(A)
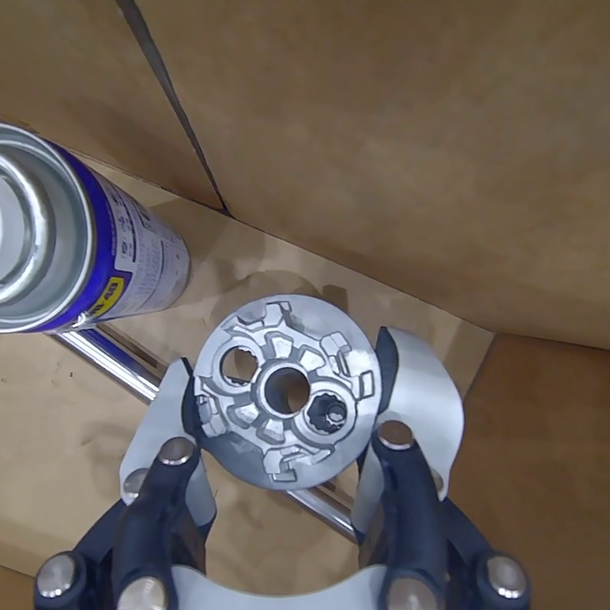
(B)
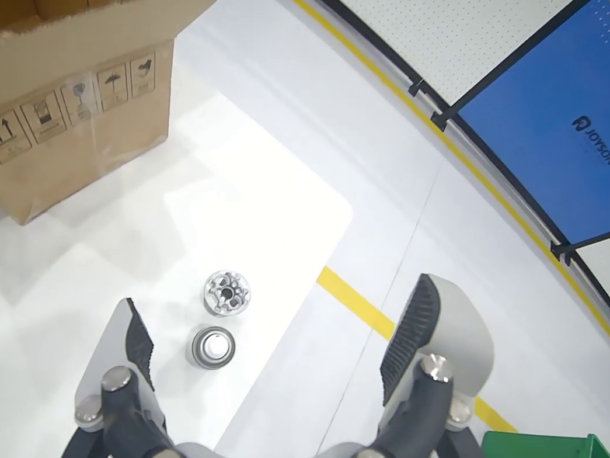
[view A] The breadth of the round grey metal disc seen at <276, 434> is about 5.4 centimeters.
